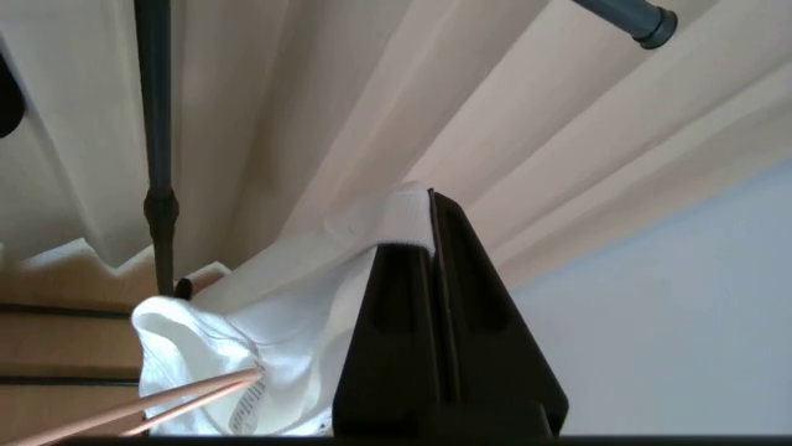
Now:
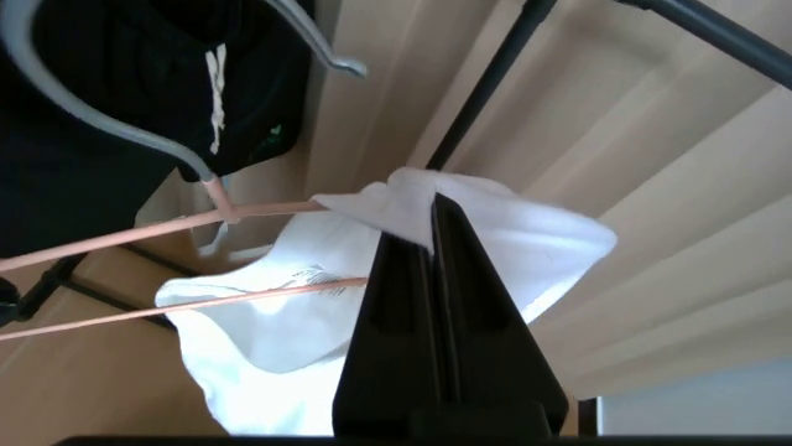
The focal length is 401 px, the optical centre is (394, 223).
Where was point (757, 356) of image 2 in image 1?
[596, 242]
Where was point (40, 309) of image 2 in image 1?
out of view
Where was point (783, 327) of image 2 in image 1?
[613, 215]
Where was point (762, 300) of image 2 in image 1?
[595, 195]
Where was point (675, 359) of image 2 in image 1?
[533, 258]
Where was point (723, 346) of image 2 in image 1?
[569, 240]
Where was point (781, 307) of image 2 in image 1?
[610, 199]
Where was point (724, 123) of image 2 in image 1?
[533, 21]
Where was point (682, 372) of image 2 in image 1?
[540, 268]
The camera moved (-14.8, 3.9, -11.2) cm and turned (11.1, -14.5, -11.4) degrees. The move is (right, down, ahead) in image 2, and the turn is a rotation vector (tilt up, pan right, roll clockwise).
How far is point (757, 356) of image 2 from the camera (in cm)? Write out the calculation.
Match in image 1: (596, 242)
Lens distortion: small
Corrected for the turn = (596, 242) rotated by (-11.1, 14.5, 11.4) degrees = (739, 394)
Disparity in y = 394 − 356 = 38 px
Pixels from centre = 394 − 223 = 171 px
Depth = (focal length × move down − pixels from centre × move ahead) / disparity = (401 × 3.9 − 171 × (-11.2)) / 38 = (1563.9 − (-1915.2)) / 38 = 3479.1 / 38 = 91.6 cm
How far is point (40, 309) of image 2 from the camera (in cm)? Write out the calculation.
Match in image 1: out of view, so can't triangulate
Estimated depth ≈ 103.1 cm
